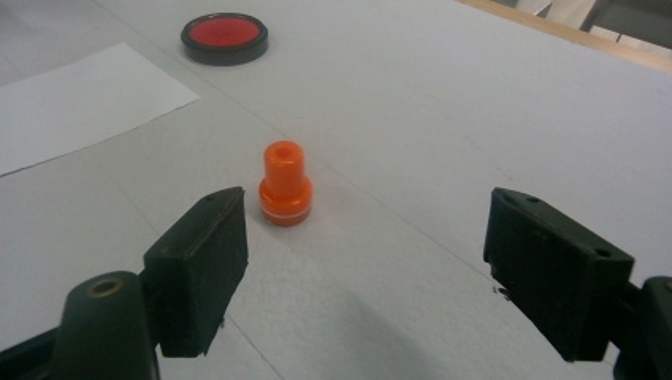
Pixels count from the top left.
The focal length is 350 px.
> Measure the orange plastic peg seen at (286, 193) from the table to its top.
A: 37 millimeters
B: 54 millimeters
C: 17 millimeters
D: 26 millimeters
A
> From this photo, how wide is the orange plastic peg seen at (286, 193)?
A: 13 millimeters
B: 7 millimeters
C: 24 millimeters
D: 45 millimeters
C
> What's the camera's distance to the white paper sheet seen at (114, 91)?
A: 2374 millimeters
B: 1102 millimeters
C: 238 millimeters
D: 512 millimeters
C
